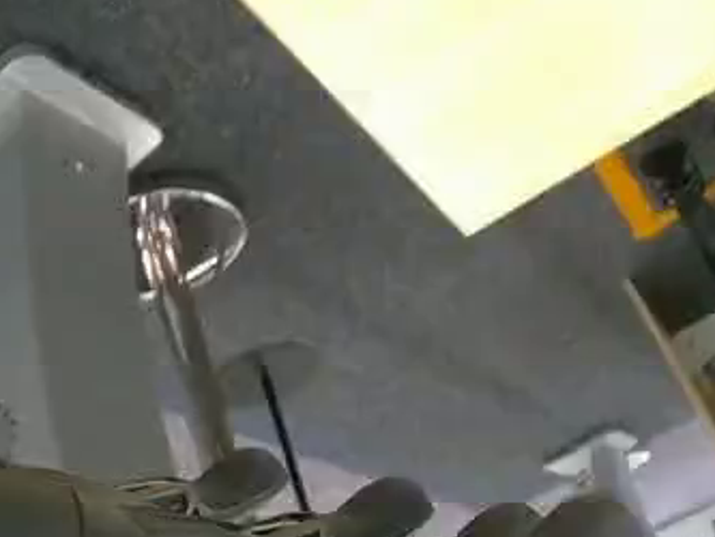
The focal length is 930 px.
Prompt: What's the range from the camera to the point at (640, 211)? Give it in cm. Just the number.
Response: 204

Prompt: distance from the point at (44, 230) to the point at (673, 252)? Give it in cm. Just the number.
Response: 160

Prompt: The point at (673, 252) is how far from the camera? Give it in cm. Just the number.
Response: 227

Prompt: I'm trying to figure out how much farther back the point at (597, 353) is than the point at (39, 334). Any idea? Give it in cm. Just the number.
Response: 153

